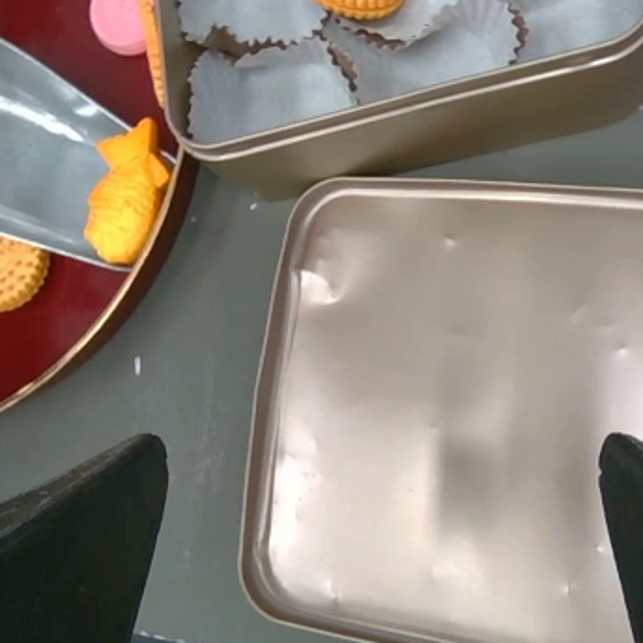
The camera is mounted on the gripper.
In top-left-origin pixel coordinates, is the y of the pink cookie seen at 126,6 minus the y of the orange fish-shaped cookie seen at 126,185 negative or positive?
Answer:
negative
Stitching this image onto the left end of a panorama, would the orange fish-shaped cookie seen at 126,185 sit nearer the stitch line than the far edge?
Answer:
no
